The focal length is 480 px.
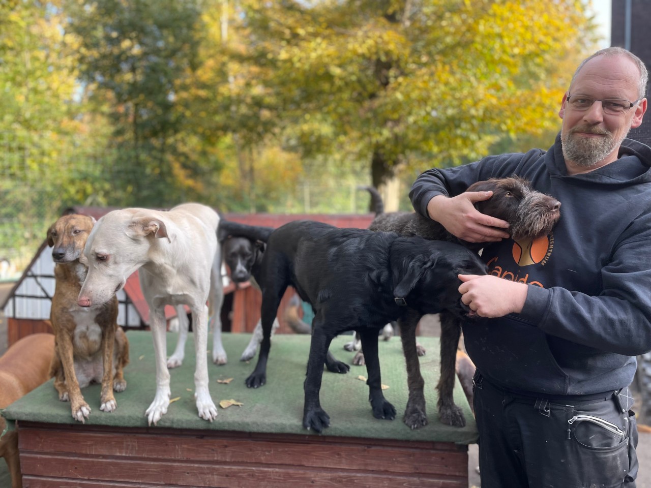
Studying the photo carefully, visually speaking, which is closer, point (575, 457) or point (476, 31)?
point (575, 457)

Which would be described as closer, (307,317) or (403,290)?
(403,290)

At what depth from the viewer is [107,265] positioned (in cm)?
262

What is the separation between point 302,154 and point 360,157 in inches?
149

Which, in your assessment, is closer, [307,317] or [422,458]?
[422,458]

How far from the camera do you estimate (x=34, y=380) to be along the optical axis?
416 centimetres

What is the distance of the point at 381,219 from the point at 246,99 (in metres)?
11.0

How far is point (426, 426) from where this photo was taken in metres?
2.86

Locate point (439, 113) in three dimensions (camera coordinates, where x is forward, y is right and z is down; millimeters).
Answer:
(10477, 2474, -2837)

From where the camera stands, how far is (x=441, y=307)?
249 cm

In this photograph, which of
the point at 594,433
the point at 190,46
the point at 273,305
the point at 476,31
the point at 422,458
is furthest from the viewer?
the point at 190,46

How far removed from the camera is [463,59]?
10.8m

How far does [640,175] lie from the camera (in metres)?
2.09

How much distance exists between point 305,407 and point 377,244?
1.07 meters

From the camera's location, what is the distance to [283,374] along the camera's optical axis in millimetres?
3773

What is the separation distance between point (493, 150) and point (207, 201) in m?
14.7

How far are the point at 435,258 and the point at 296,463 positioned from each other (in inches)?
62.2

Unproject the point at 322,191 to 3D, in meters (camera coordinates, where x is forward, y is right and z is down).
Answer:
(20.02, -0.12, -2.18)

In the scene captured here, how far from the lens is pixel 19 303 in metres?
6.02

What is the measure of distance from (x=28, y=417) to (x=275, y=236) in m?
1.96

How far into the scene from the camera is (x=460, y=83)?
33.4 feet

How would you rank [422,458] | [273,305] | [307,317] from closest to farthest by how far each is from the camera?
[422,458]
[273,305]
[307,317]

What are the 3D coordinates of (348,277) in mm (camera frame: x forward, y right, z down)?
(2730, 131, 191)
